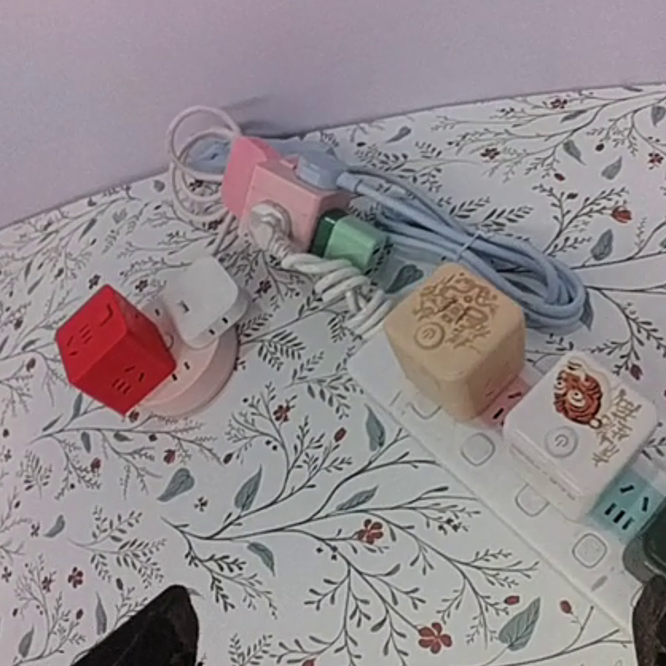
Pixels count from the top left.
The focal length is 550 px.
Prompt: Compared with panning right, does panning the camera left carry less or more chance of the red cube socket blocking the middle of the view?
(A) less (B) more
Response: B

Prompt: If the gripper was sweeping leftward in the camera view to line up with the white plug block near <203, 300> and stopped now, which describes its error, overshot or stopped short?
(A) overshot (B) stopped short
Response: B

